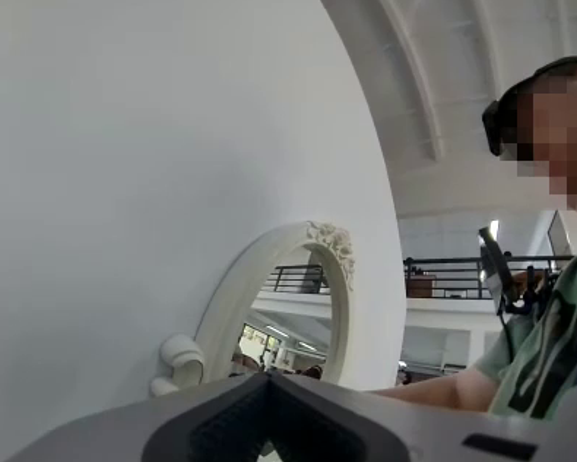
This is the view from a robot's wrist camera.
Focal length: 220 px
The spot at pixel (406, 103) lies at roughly 4115 mm from the camera.
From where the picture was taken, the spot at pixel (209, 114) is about 374 mm away.
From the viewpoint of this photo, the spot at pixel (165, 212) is 290 mm away.
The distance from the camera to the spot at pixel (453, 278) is 3857 mm.
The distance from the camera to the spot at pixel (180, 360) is 237 mm.
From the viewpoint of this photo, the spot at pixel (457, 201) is 4519 mm away.
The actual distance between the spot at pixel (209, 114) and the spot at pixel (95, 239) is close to 288 mm.
